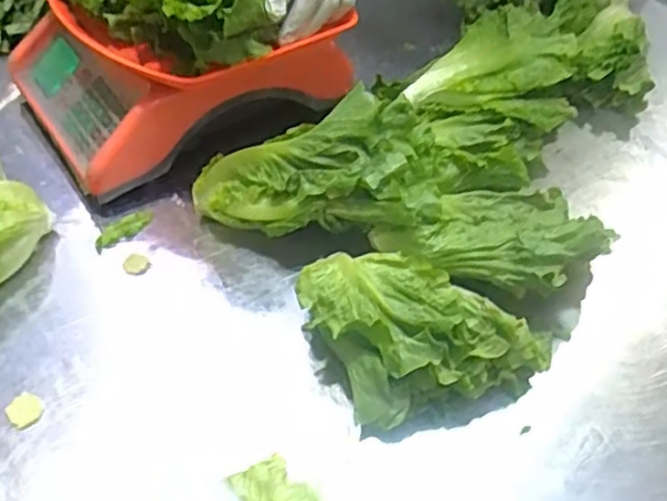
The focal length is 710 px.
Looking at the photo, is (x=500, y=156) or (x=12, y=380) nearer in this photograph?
(x=12, y=380)

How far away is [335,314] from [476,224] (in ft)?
0.51

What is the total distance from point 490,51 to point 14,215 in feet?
1.55

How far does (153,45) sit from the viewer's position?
624 mm

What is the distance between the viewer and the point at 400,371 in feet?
1.61

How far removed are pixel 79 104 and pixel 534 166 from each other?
0.45 meters

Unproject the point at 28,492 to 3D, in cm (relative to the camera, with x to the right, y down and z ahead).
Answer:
(-20.7, 16.4, 48.1)

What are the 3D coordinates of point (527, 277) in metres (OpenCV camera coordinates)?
(0.151, 0.021, 0.551)

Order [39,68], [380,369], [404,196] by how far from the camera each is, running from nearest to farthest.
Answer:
[380,369] < [404,196] < [39,68]

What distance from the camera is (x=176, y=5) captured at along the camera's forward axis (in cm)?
53.9

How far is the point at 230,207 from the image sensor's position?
0.62 metres

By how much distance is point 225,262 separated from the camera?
626 millimetres

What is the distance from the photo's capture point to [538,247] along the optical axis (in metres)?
0.56

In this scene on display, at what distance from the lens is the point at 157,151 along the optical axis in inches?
26.47

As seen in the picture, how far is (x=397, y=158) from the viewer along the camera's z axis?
0.58m

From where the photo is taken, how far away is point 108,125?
0.67 m

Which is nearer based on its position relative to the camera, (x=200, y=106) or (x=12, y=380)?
(x=12, y=380)

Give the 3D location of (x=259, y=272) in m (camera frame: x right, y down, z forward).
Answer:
(-0.065, 0.020, 0.618)

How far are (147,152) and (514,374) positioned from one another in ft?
1.27

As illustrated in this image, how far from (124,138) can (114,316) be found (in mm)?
168

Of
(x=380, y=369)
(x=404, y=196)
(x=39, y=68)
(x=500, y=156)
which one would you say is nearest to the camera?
(x=380, y=369)

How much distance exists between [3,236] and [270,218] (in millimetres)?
218

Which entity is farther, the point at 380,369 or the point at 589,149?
the point at 589,149
